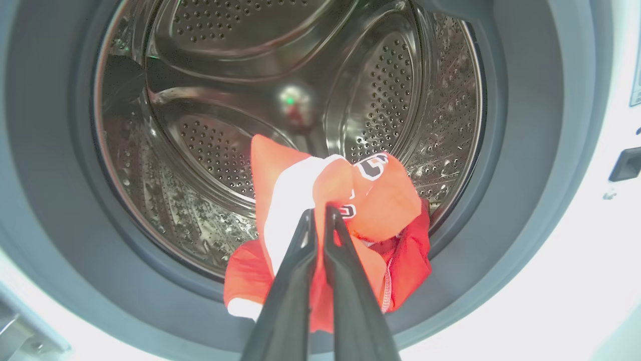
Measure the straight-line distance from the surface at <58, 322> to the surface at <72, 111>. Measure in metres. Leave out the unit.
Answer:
0.137
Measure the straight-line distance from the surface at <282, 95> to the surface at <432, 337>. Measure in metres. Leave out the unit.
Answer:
0.418
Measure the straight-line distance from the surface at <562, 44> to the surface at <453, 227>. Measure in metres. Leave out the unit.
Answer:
0.154
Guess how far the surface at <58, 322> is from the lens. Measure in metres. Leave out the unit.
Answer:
0.148
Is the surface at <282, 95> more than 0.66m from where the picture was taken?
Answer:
No.
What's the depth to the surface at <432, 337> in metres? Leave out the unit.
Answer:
0.219
